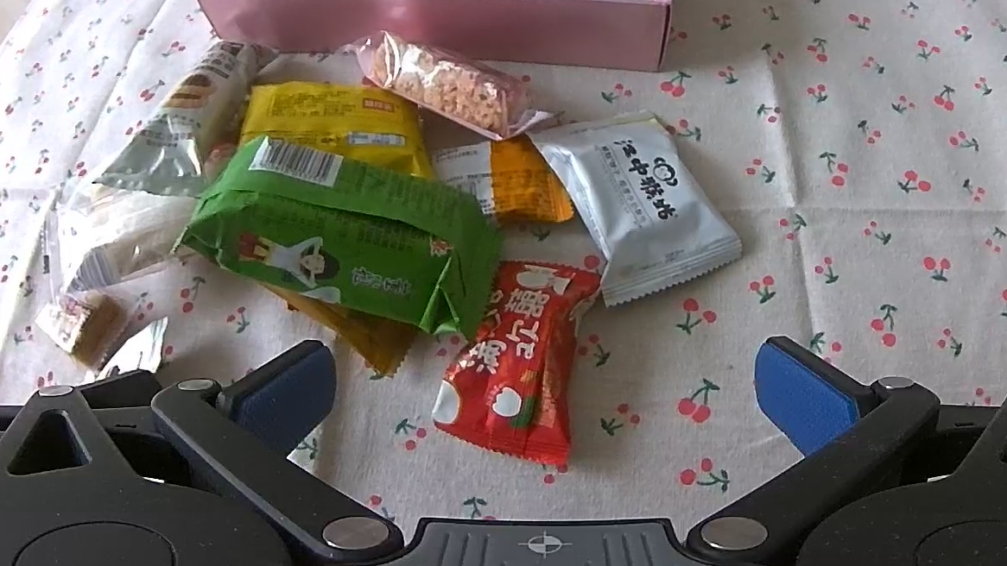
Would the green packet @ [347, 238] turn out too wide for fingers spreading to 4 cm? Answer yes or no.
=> Yes
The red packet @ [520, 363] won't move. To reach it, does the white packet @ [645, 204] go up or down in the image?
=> Down
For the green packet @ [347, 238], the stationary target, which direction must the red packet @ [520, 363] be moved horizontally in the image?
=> Left
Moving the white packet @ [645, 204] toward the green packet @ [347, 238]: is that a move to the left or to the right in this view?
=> Left
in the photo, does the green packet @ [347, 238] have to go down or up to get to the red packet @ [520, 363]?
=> Down
